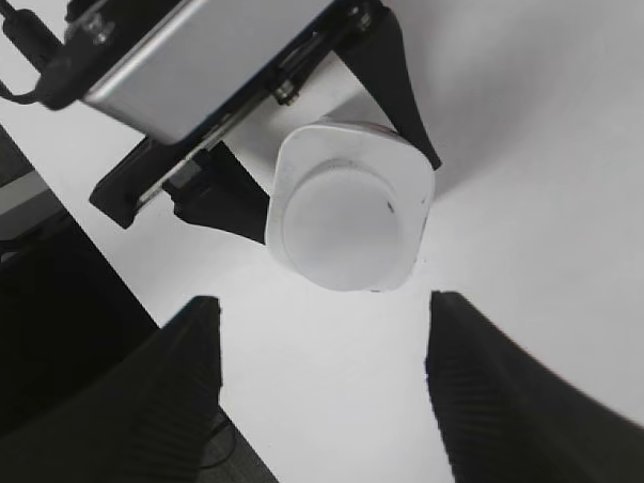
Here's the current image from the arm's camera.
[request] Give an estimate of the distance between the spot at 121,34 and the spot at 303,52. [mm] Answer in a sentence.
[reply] My estimate is 89 mm.
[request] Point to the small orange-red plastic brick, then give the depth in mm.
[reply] The camera can't see the small orange-red plastic brick from here.
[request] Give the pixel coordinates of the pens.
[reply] I can't find the pens in this picture.
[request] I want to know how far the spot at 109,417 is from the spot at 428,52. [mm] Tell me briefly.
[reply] 235 mm
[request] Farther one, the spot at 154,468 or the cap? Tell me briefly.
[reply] Probably the cap.
